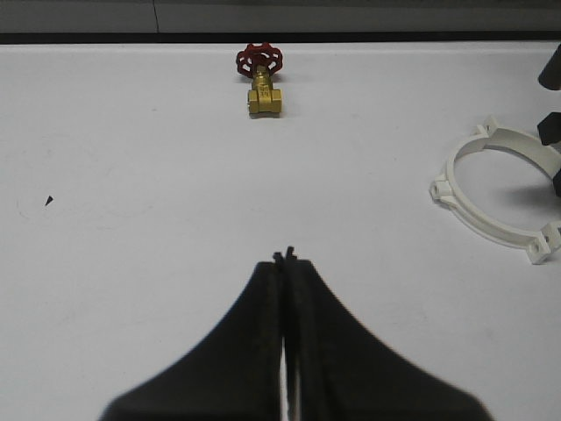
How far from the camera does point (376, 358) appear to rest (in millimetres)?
72

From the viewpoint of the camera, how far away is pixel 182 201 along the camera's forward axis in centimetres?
38.5

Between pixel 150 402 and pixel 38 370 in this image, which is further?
pixel 38 370

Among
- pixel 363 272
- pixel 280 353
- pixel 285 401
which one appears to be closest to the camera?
pixel 280 353

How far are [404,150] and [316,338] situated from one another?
15.32 inches

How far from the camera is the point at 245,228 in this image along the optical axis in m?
0.373

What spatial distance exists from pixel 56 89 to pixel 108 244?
0.686ft

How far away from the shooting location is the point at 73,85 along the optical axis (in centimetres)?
46.7

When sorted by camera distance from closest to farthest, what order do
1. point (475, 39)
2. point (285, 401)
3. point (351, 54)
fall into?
point (285, 401) → point (351, 54) → point (475, 39)

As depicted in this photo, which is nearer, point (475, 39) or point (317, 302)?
point (317, 302)

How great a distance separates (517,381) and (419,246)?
4.70 inches

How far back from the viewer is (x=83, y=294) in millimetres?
328

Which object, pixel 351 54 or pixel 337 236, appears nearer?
pixel 337 236

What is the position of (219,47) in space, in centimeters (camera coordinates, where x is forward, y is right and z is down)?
(52.7, -7.5, -17.5)

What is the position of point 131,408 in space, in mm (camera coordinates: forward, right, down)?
(56, -20, 28)

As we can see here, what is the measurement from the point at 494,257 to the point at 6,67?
53.4 centimetres

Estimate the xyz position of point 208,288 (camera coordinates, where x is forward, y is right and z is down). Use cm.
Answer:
(33.7, -5.7, 7.6)

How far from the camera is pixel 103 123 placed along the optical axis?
436 millimetres

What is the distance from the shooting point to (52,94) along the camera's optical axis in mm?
457

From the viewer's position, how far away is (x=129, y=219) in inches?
14.57

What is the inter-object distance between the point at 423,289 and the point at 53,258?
0.296 meters

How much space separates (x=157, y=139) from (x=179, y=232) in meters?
0.113

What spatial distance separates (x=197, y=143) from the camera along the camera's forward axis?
1.407ft
